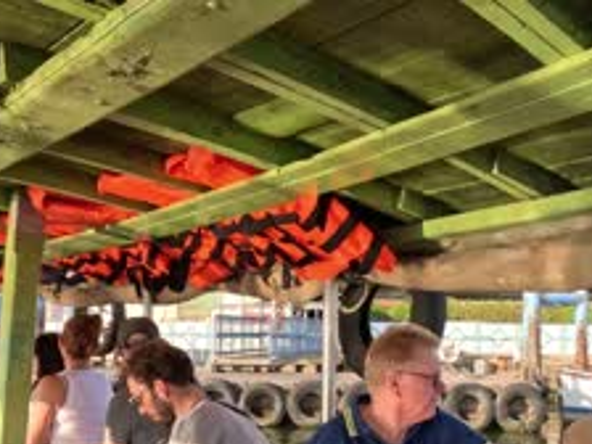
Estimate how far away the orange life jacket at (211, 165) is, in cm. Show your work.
Opposite edges: (167, 157), (248, 178)
Real size ~ 32.3 cm
Size in pixels = sqrt((248 - 167)**2 + (178 - 157)**2) = 84 px
Focal length ~ 880 px
Distance = focal length * real size / size in pixels = 880 * 32.3 / 84 = 338.4 cm
